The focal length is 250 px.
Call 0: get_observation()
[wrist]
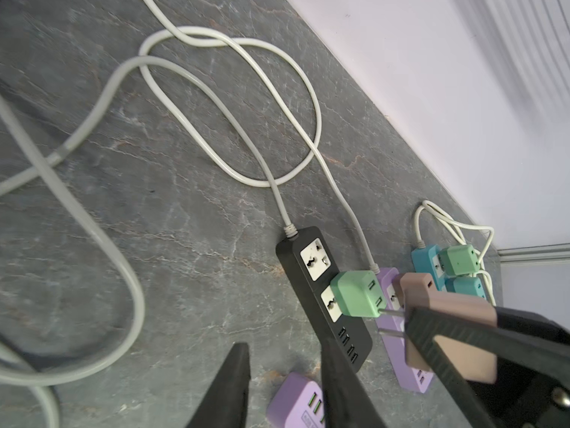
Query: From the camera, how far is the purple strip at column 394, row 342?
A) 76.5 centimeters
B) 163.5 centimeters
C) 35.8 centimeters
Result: C)
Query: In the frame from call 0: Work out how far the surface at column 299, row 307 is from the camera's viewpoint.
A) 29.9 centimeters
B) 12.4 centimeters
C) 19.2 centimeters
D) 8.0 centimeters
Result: A)
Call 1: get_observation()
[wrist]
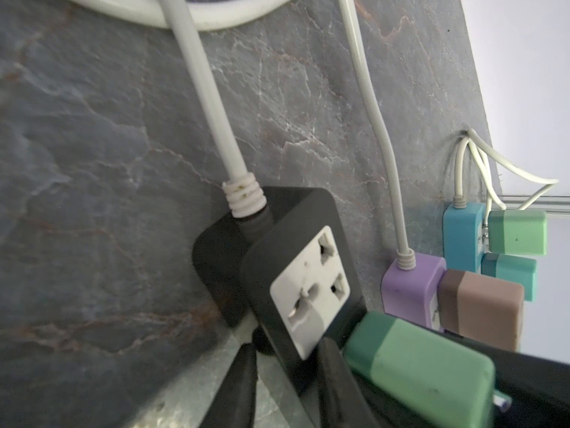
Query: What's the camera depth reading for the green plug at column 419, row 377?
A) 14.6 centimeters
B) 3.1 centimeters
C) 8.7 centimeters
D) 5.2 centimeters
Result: C)
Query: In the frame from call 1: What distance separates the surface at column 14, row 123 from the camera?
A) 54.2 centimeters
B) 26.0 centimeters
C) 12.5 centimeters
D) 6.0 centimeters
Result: D)
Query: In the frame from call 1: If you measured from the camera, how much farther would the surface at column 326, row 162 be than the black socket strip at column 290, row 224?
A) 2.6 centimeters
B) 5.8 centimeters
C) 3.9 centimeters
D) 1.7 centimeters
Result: B)
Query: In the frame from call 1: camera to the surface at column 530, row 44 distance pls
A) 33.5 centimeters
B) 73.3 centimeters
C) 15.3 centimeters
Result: A)
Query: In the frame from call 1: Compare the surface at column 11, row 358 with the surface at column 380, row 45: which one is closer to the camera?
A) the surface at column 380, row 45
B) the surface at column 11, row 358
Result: B)
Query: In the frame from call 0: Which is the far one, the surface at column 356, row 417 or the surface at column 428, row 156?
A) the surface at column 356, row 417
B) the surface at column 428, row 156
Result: B)
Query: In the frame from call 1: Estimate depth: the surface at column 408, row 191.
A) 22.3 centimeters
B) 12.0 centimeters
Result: A)
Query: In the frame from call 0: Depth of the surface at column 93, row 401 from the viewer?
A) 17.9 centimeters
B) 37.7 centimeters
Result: A)
